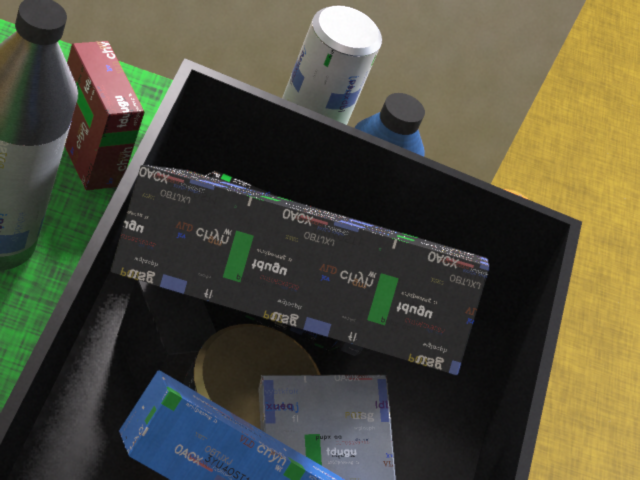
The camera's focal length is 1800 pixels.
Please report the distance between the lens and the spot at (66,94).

I'd say 1144 mm.

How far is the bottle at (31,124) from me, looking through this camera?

Somewhere near 1134 mm.

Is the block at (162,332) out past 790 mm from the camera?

Yes.

